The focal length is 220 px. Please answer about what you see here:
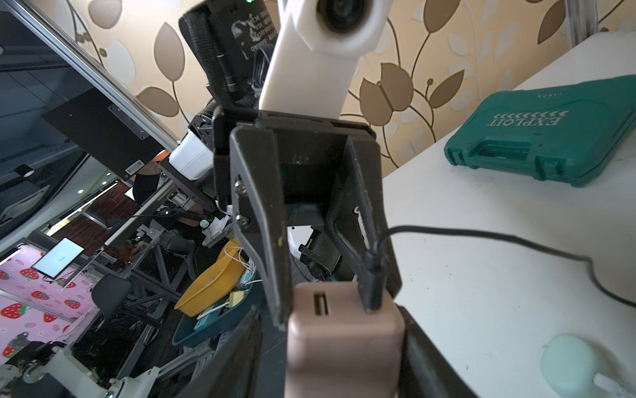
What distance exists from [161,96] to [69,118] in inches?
11.77

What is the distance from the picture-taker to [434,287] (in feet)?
1.253

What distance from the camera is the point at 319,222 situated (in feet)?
0.531

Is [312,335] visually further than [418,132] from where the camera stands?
No

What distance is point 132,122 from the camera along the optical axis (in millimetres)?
717

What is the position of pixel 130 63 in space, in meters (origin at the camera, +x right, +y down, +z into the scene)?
(-0.488, -0.308, 0.559)

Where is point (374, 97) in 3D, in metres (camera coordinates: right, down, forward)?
(0.147, -0.261, 0.640)

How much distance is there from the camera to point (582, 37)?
1.844 ft

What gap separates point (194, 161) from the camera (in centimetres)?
28.5

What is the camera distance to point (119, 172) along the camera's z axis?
2.338 ft

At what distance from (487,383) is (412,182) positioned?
40.3 centimetres

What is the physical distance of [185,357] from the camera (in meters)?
0.713

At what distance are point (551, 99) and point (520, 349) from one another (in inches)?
16.31

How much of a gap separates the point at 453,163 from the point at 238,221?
54.5 cm

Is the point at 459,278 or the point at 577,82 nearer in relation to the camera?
the point at 459,278

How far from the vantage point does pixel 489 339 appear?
29.3cm

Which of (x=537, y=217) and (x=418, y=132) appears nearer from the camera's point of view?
(x=537, y=217)
